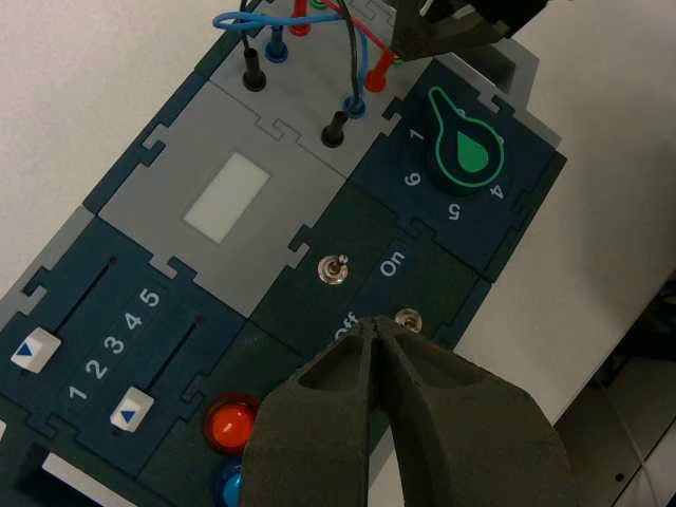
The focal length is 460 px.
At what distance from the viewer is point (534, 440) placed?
70 millimetres

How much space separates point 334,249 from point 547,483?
203 mm

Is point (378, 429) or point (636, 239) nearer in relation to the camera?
point (378, 429)

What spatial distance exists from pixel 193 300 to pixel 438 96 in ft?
0.60

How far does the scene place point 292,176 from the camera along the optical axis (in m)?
0.27

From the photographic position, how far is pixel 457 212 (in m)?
0.28

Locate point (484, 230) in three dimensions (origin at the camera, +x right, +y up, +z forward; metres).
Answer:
(0.090, 0.014, 0.280)

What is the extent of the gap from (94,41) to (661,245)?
496mm

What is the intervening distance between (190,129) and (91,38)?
161mm

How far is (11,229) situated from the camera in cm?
32.2

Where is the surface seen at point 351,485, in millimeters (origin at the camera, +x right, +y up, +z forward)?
(2, -35, 69)

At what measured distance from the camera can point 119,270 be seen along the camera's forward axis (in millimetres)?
246

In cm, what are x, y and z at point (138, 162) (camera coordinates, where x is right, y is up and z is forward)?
(-11.1, 5.1, 25.5)

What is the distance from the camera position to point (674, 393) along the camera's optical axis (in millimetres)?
490

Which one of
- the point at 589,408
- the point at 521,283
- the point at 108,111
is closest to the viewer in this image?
the point at 108,111

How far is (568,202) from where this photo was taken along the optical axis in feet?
1.27

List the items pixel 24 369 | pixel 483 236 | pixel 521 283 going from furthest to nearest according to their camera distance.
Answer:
pixel 521 283
pixel 483 236
pixel 24 369

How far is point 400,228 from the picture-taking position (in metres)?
0.27

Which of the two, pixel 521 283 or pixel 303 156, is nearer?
pixel 303 156

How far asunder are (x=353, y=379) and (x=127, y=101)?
1.079 feet

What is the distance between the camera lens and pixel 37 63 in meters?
0.34

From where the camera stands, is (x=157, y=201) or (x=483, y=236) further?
(x=483, y=236)

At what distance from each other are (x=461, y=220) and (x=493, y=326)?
128mm
